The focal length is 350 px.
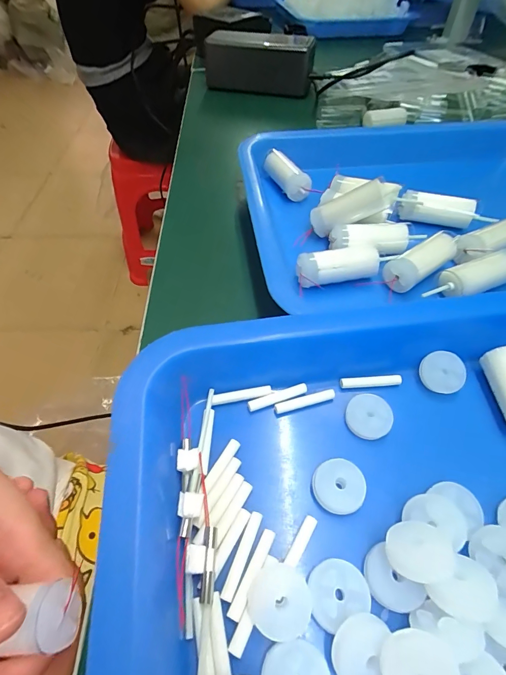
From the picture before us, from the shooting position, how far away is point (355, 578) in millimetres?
123

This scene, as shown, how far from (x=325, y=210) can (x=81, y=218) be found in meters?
1.68

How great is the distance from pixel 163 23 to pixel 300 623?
103.2 cm

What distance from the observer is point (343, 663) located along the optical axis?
0.11 metres

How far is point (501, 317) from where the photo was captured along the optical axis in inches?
6.97

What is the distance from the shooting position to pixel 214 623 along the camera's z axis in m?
0.12

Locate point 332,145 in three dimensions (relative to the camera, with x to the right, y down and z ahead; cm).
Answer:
(7.4, -17.9, 32.6)

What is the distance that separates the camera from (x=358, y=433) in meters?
0.16

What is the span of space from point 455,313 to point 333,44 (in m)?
0.71

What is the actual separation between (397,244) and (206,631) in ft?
0.74

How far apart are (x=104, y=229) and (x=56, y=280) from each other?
1.192ft

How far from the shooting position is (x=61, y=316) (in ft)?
3.94

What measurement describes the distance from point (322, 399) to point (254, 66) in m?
0.46

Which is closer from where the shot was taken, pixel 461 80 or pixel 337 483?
pixel 337 483

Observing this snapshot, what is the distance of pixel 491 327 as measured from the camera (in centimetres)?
17.9

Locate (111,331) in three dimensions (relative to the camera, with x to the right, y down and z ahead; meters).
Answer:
(-0.469, -0.021, 1.157)

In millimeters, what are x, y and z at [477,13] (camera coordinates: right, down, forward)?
(395, -569, 617)

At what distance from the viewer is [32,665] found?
0.12m

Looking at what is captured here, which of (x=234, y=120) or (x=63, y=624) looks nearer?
(x=63, y=624)

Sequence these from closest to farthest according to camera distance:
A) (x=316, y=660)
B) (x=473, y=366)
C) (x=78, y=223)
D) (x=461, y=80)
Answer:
(x=316, y=660) → (x=473, y=366) → (x=461, y=80) → (x=78, y=223)

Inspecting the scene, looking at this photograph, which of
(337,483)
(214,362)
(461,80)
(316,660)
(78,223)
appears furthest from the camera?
(78,223)

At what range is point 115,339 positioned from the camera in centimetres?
113.9
